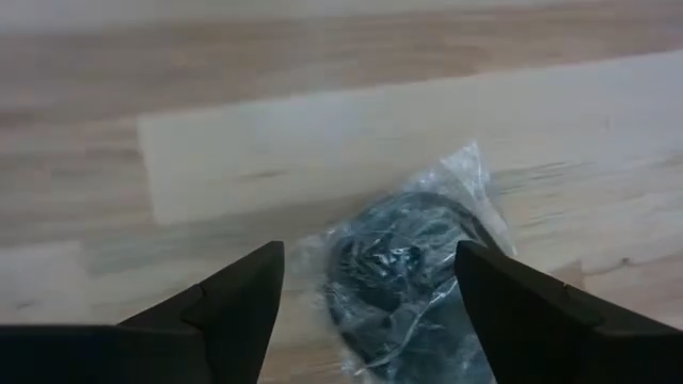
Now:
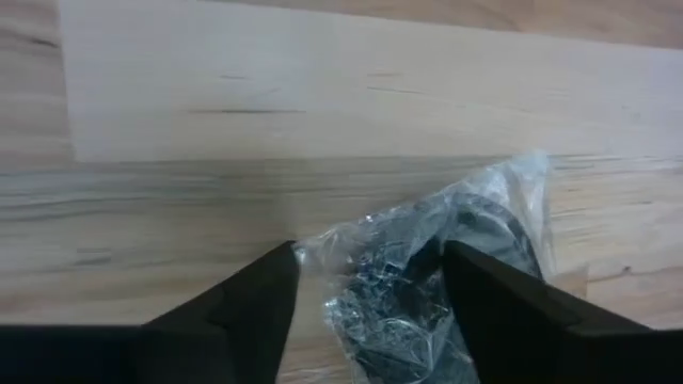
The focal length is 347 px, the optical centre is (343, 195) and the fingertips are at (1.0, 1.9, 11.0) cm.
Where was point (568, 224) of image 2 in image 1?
[553, 225]
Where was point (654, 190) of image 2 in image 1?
[641, 185]
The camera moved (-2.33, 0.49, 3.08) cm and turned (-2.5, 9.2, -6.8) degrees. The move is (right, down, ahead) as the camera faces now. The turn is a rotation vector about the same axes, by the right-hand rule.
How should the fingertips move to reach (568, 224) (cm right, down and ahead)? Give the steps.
Same point in image 1: (553, 225)
Lens distortion: small
Without the rotation = (553, 225) rotated by (2.5, -9.2, 6.8) degrees = (479, 228)
Disparity in x = 479 - 568 = -89 px
Pixels from centre = 479 - 343 = 136 px
Depth = (focal length * move right - pixels from centre * move ahead) / disparity = (347 * (-2.33) - 136 * 3.08) / (-89) = (-808.51 - 418.88) / (-89) = -1227.39 / (-89) = 13.8 cm
Right of the camera = (x - centre x) * depth / focal length = (568 - 343) * 13.8 / 347 = 8.9 cm
Down from the camera = (y - centre y) * depth / focal length = (224 - 195) * 13.8 / 347 = 1.2 cm
Offset = (right, down, depth) - fingertips = (8.9, 1.2, 13.8) - (1.0, 1.9, 11.0) = (7.9, -0.7, 2.8) cm
Would closing now pinch that exact spot? no
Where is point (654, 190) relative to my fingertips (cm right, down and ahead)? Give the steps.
Same point in image 1: (641, 185)
Lens distortion: small
Without the rotation = (641, 185) rotated by (2.5, -9.2, 6.8) degrees = (555, 200)
Disparity in x = 555 - 654 = -99 px
Pixels from centre = 555 - 343 = 212 px
Depth = (focal length * move right - pixels from centre * move ahead) / disparity = (347 * (-2.33) - 212 * 3.08) / (-99) = (-808.51 - 652.96) / (-99) = -1461.47 / (-99) = 14.8 cm
Right of the camera ~ 13.5 cm
Down from the camera ~ -0.2 cm
Offset = (right, down, depth) - fingertips = (13.5, -0.2, 14.8) - (1.0, 1.9, 11.0) = (12.5, -2.1, 3.8) cm
Would closing now pinch that exact spot? no
